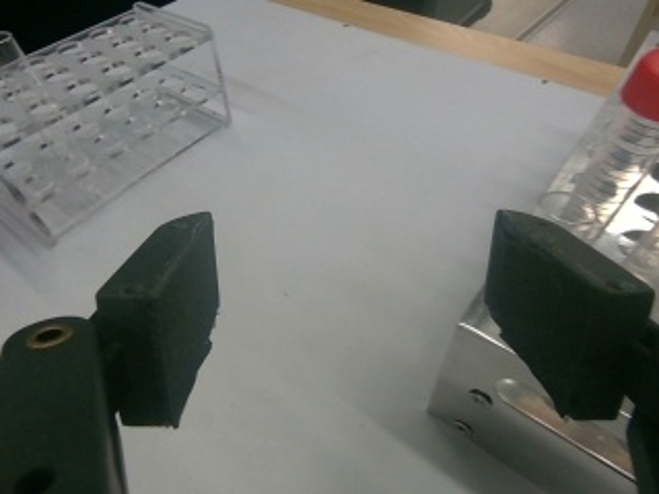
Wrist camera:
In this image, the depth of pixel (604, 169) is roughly 14.2 cm.
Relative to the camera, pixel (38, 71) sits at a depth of 26.4 cm.
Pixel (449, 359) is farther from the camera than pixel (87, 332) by 8.7 cm.
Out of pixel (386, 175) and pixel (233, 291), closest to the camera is pixel (233, 291).
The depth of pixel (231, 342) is 21.8 cm.
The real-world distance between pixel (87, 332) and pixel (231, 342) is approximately 15.3 cm.
